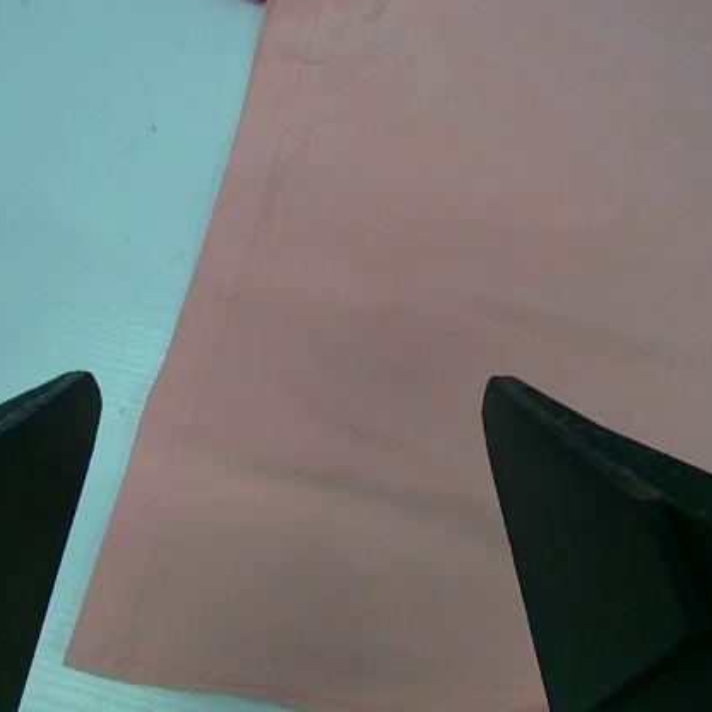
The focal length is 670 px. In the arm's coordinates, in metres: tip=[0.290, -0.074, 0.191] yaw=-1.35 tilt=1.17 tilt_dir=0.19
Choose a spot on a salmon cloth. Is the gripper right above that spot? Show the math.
Salmon cloth: at (558, 163)
Going straight down, the gripper lands at: (278, 452)
Offset right in the picture ≈ 0.151 m
Offset up in the picture ≈ 0.158 m
Picture right, in the arm's axes = (cos(yaw), sin(yaw)) = (cos(-1.35), sin(-1.35)) = (0.219, -0.976)
Picture up, in the arm's axes = (-sin(yaw), cos(yaw)) = (0.976, 0.219)
Move = offset right × picture right + offset up × picture up = 0.151 × (0.219, -0.976) + 0.158 × (0.976, 0.219) = (0.187, -0.113) m
New position = tip + move = (0.290, -0.074) + (0.187, -0.113) = (0.477, -0.187) m
Distance to move = √(0.187² + (-0.113)²) = 0.218 m
Lined up (within 0.02 m)? 0.218 ≥ 0.02, so no
